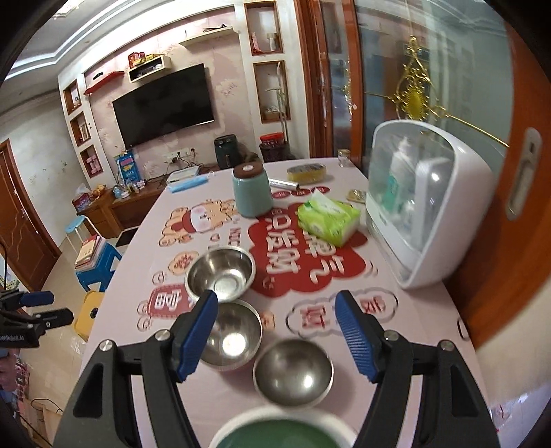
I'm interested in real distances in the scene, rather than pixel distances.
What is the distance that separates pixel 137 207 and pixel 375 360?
2.46m

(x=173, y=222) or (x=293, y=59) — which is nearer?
(x=173, y=222)

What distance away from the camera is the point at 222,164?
6.146 feet

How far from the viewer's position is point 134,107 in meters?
1.50

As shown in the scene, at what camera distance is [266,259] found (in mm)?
491

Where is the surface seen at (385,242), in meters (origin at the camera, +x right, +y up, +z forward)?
(0.235, -0.009, 0.413)

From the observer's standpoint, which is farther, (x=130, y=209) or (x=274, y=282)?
(x=130, y=209)

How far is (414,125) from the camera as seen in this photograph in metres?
0.30

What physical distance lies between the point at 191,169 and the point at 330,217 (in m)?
1.92

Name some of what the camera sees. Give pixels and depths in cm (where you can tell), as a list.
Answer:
- white clear-lidded cabinet (424,206)
- teal canister (250,191): 56.7 cm
- green tissue pack (327,215): 48.8 cm
- large bowl (220,273): 46.1 cm
- small bowl (293,371): 26.9 cm

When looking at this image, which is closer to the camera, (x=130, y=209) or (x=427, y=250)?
(x=427, y=250)

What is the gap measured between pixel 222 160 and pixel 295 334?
1833 mm

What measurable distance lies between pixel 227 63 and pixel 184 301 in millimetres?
2071

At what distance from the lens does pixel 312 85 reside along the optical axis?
1.21 meters

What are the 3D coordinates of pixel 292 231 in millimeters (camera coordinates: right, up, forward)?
(42, 18, 556)

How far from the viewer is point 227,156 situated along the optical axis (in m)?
1.82

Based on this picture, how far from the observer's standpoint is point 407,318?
0.33 metres

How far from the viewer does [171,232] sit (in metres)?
0.62
